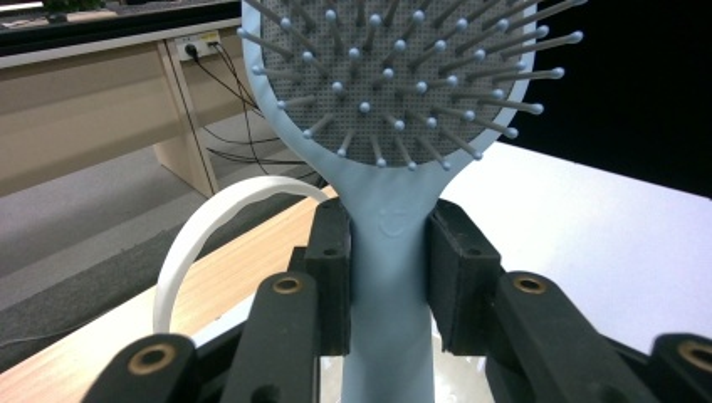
Estimate the camera's range to the surface at 304,47. [millimeters] Maybe 80 millimetres.
Quick one: depth of the surface at 348,81? [millimeters] 81 millimetres from the camera.
Is the surface at 175,204 nearer to the camera than the surface at 635,252, or the other way round? It's the surface at 635,252.
From the camera, how far is the surface at 133,188? [millimeters] The depth is 1788 millimetres.
depth of the surface at 397,101
[millimeters] Somewhere near 83 millimetres.
